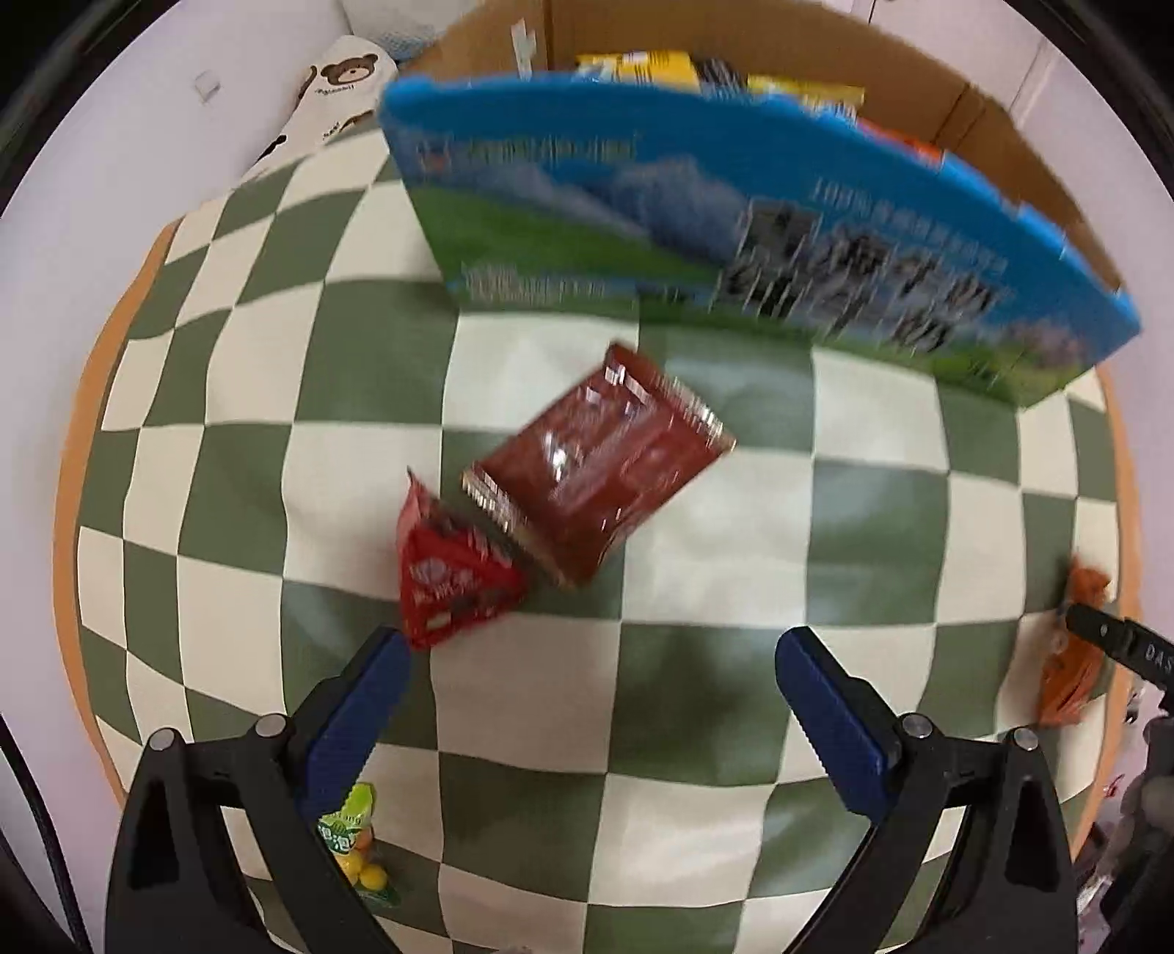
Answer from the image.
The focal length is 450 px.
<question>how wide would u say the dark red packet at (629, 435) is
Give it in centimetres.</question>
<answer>5.7 cm</answer>
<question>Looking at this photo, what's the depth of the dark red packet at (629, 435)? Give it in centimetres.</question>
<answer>16.9 cm</answer>
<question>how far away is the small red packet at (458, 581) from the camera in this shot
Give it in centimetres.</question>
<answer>15.3 cm</answer>
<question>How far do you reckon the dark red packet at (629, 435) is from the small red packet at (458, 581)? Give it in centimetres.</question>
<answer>8.3 cm</answer>
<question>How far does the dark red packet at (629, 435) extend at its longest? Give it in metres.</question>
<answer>0.088 m</answer>
